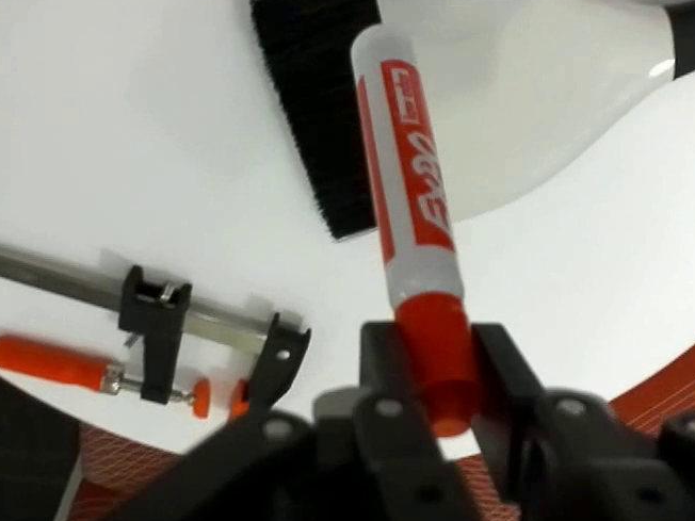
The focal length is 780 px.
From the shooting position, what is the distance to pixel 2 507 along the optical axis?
1.766 meters

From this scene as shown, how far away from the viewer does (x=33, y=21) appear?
398 millimetres

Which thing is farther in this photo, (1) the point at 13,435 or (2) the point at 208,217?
(1) the point at 13,435

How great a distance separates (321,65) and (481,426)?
277mm

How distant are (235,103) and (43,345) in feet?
0.755

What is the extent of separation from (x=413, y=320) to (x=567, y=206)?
0.329 m

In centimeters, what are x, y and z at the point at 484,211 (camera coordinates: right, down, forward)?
(7.7, -2.8, 45.5)

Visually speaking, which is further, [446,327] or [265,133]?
[265,133]

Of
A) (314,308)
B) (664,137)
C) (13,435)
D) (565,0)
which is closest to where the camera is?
(565,0)

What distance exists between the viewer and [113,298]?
0.491 m

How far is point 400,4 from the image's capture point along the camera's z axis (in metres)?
0.377

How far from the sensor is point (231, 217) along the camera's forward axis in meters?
0.469

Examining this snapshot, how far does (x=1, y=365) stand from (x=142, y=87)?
0.747 feet

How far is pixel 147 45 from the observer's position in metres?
0.406

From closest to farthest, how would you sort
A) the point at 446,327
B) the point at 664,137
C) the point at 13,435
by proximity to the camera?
the point at 446,327 → the point at 664,137 → the point at 13,435

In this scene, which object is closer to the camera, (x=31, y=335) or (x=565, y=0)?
(x=565, y=0)

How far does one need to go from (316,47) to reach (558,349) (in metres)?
0.272

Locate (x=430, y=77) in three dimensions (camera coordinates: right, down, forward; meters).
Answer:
(0.041, -0.092, 0.402)

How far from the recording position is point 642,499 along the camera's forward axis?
0.323ft

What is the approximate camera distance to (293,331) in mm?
514

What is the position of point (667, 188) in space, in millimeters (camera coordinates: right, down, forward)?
(182, -41, 463)

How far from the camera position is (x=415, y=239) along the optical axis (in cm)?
17.6

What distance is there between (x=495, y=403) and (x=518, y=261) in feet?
1.172
